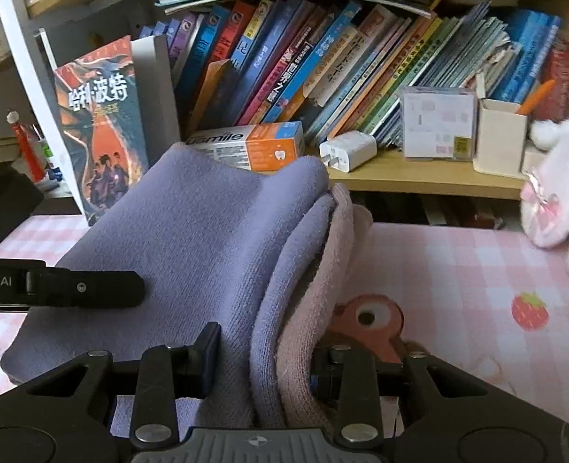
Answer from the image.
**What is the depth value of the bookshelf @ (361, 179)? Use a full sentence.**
In camera coordinates, the bookshelf @ (361, 179) has a depth of 36.3 cm.

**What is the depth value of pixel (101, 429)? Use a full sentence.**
In camera coordinates, pixel (101, 429) has a depth of 4.9 cm.

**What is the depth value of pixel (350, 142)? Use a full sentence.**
In camera coordinates, pixel (350, 142) has a depth of 37.5 cm.

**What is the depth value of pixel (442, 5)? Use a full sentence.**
In camera coordinates, pixel (442, 5) has a depth of 30.0 cm.

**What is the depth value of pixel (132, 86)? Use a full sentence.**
In camera coordinates, pixel (132, 86) has a depth of 31.0 cm.

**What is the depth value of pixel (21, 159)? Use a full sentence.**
In camera coordinates, pixel (21, 159) has a depth of 57.1 cm.

